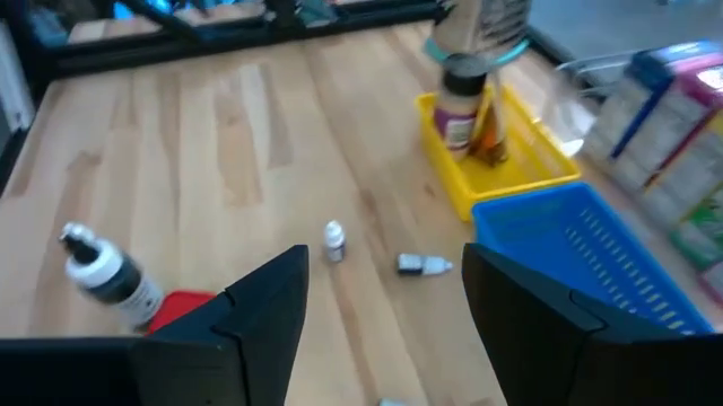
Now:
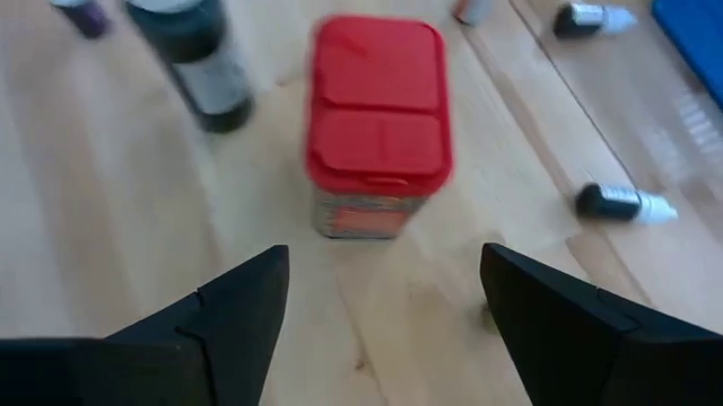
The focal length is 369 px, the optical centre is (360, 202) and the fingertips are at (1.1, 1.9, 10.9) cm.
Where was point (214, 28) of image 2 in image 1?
[132, 280]
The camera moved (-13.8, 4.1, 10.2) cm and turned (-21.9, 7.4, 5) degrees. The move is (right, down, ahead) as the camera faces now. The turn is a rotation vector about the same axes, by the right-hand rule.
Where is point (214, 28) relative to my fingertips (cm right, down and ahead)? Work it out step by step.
Same point in image 1: (132, 280)
Lens distortion: small
Corrected for the turn = (132, 280) rotated by (21.9, -7.4, -5) degrees = (67, 161)
Parallax in x = 67 - 214 = -147 px
Pixels from centre = 67 - 360 = -293 px
Depth = (focal length * move right - pixels from centre * move ahead) / parallax = (369 * (-13.8) - (-293) * 10.2) / (-147) = (-5092.2 - (-2988.6)) / (-147) = -2103.6 / (-147) = 14.3 cm
Right of the camera = (x - centre x) * depth / focal length = (214 - 360) * 14.3 / 369 = -5.7 cm
Down from the camera = (y - centre y) * depth / focal length = (28 - 202) * 14.3 / 369 = -6.7 cm
From the fingertips = (right, down, depth) - fingertips = (-5.7, -6.7, 14.3) - (1.1, 1.9, 10.9) = (-6.8, -8.6, 3.4) cm
Between the fingers? no
